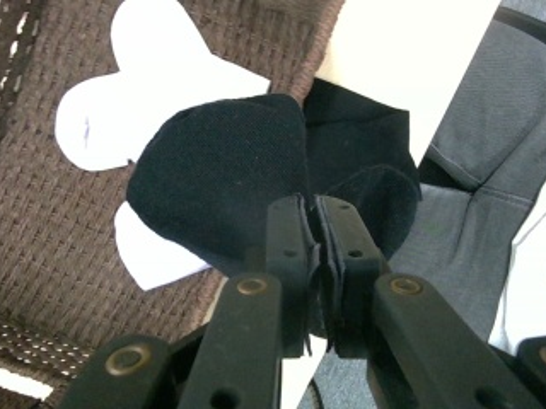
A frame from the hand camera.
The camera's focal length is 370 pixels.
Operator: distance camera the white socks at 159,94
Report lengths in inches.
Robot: I'd say 13.2 in.
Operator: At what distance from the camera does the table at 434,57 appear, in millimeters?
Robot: About 350 mm.
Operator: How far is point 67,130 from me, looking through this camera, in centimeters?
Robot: Estimated at 34.2 cm.
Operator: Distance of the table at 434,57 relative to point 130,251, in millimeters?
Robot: It's about 343 mm.
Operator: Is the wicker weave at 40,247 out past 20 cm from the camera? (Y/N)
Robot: Y
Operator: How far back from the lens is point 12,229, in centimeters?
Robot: Approximately 35.9 cm.
